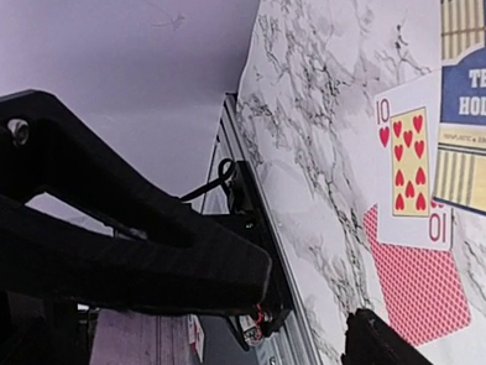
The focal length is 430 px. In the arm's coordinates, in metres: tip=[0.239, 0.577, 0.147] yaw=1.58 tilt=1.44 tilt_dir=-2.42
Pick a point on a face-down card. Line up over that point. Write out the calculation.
Face-down card: at (423, 290)
Spot straight below the gripper: (201, 340)
Error right in the picture ≈ -0.072 m (measured parallel to the ground, though from here the point appears right of the landing spot)
Error up in the picture ≈ 0.004 m
Picture right, in the arm's axes = (cos(yaw), sin(yaw)) = (cos(1.58), sin(1.58)) = (-0.009, 1.000)
Picture up, in the arm's axes = (-sin(yaw), cos(yaw)) = (-1.000, -0.009)
Move = error right × picture right + error up × picture up = -0.072 × (-0.009, 1.000) + 0.004 × (-1.000, -0.009) = (-0.003, -0.072) m
Target = tip + move = (0.239, 0.577) + (-0.003, -0.072) = (0.236, 0.505) m
Length of the move = √((-0.003)² + (-0.072)²) = 0.072 m
Lined up before the move (within 0.02 m)? 0.072 ≥ 0.02, so no
